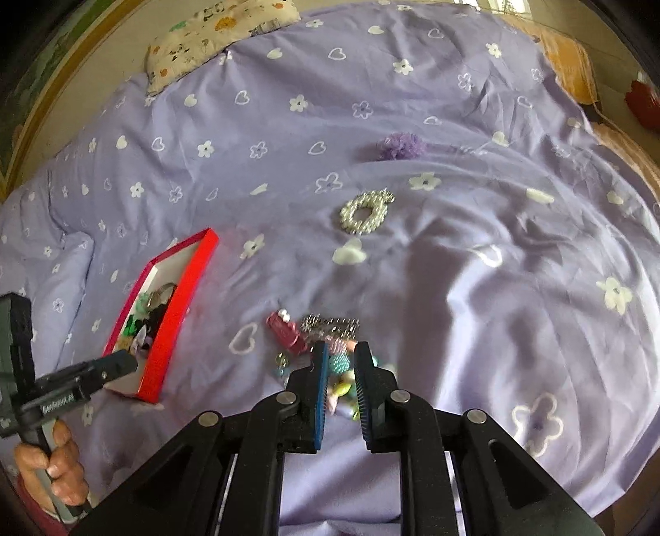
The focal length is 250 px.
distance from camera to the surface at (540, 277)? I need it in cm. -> 15.3 centimetres or so.
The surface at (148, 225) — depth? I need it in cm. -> I'd estimate 51.2 centimetres.
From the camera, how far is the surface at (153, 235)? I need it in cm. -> Maybe 50.3 centimetres.
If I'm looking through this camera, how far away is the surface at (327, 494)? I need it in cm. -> Roughly 11.7 centimetres from the viewpoint.
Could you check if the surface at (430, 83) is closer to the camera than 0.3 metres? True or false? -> false
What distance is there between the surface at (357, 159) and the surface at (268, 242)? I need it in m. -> They're about 0.211 metres apart.
